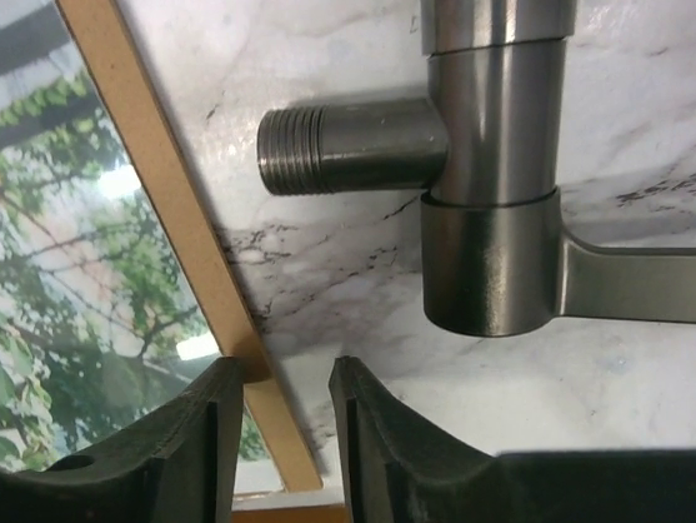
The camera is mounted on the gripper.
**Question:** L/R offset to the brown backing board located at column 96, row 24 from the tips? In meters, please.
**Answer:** Left 0.045 m.

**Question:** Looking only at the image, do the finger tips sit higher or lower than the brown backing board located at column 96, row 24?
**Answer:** Lower.

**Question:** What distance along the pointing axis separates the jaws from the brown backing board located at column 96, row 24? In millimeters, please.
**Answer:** 46 mm.

